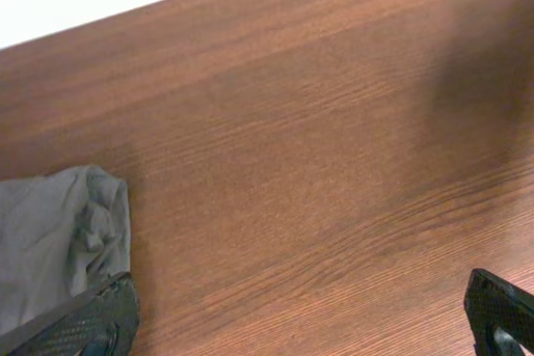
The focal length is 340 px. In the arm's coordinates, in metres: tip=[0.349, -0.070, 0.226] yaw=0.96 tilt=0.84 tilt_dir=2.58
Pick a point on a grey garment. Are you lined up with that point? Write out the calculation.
Grey garment: pixel (50, 221)
Spot straight below the gripper: (313, 300)
Error right in the image ≈ -0.232 m
Error up in the image ≈ 0.061 m
Image right, in the arm's axes = (cos(yaw), sin(yaw)) = (cos(0.96), sin(0.96)) = (0.574, 0.819)
Image up, in the arm's axes = (-sin(yaw), cos(yaw)) = (-0.819, 0.574)
Move = error right × image right + error up × image up = -0.232 × (0.574, 0.819) + 0.061 × (-0.819, 0.574) = (-0.183, -0.155) m
Goal = tip + move = (0.349, -0.070) + (-0.183, -0.155) = (0.166, -0.225) m
Distance to move = √((-0.183)² + (-0.155)²) = 0.240 m
Lined up (within 0.02 m)? 0.240 ≥ 0.02, so no
